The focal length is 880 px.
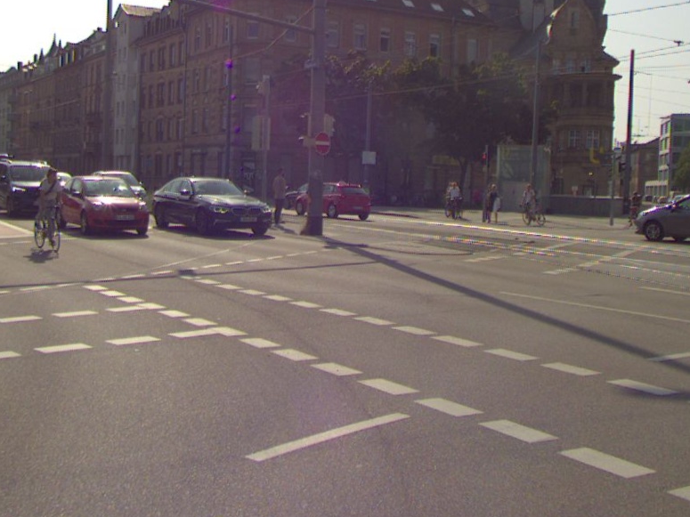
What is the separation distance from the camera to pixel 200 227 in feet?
74.9

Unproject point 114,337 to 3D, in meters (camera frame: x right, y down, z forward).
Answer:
(-2.26, 0.75, 8.53)

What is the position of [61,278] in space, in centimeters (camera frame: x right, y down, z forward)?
(-435, 31, 1325)

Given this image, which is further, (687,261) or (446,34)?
(446,34)

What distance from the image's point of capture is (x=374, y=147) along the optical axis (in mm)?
66591

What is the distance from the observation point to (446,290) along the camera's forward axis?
12.9 meters

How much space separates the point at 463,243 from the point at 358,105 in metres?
39.1

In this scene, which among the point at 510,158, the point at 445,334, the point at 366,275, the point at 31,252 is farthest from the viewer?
the point at 510,158

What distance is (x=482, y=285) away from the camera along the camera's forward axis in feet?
44.7

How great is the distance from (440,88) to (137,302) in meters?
68.6

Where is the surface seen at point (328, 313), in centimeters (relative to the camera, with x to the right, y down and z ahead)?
(-21, 61, 1030)

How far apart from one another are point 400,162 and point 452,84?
10.2 metres

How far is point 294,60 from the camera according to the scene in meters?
60.7

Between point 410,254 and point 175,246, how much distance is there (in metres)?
4.97

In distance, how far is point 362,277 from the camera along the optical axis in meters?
14.2

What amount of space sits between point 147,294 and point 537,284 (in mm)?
5899

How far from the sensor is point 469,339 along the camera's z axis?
8980mm

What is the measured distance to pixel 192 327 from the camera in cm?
923

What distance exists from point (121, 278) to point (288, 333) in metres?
5.44

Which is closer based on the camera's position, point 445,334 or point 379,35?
point 445,334

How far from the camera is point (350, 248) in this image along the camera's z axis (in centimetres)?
1914

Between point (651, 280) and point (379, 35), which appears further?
point (379, 35)

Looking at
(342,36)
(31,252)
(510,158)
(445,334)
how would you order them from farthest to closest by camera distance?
1. (342,36)
2. (510,158)
3. (31,252)
4. (445,334)
